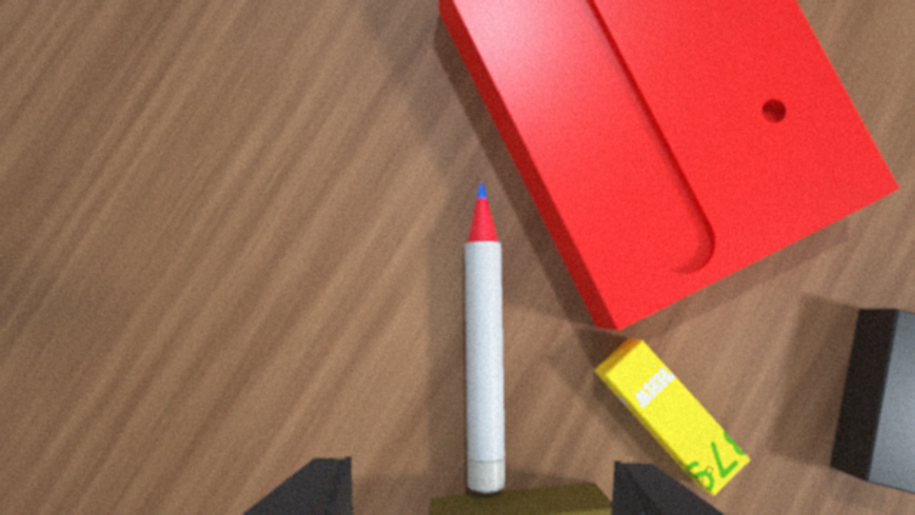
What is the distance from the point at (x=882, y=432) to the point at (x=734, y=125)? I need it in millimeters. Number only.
135
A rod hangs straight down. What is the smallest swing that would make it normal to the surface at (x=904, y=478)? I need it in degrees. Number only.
0
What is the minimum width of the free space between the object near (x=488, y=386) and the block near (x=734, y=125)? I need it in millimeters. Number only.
18
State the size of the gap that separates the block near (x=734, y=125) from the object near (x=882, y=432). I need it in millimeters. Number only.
43
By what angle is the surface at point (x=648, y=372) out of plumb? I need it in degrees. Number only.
90
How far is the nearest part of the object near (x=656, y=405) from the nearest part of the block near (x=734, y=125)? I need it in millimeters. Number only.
10
